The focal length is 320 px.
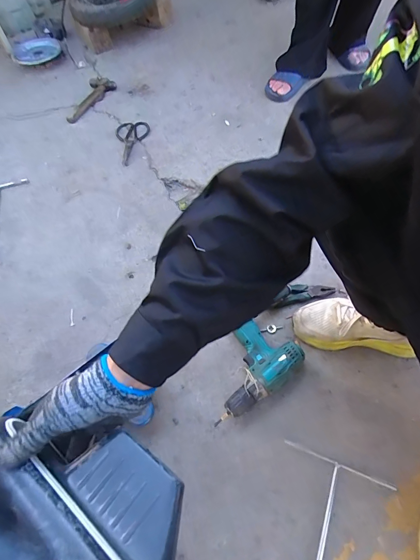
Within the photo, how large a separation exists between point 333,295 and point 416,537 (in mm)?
446

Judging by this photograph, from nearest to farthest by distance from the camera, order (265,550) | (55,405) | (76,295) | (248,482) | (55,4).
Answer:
(55,405) < (265,550) < (248,482) < (76,295) < (55,4)

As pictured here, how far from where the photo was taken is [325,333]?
65.2 centimetres

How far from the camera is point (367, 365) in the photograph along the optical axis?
2.115 ft

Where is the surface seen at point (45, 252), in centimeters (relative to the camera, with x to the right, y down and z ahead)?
(-41.8, -7.0, 82.4)

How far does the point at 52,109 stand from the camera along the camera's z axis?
3.862 feet

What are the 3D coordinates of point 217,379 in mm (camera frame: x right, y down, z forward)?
(16, 204, 656)

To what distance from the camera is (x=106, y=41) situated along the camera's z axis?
4.541 feet

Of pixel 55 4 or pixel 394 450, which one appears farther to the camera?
pixel 55 4

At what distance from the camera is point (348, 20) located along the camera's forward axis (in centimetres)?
117.2

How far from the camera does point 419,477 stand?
55.8cm

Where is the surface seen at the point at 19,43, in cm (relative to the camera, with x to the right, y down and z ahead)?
(-74.4, -92.6, 128.1)

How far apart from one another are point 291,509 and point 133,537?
1.220 feet

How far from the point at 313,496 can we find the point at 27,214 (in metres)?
0.932

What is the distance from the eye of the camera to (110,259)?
809 mm

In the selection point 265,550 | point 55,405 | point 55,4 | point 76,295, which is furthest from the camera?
point 55,4

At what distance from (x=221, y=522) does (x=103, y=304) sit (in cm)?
48.1

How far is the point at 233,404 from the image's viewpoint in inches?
23.29

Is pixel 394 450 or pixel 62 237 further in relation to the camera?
pixel 62 237

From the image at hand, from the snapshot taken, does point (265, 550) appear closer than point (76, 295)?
Yes

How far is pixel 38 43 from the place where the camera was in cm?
126.9

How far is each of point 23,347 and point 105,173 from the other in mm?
551

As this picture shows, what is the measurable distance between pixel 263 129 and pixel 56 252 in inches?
30.00
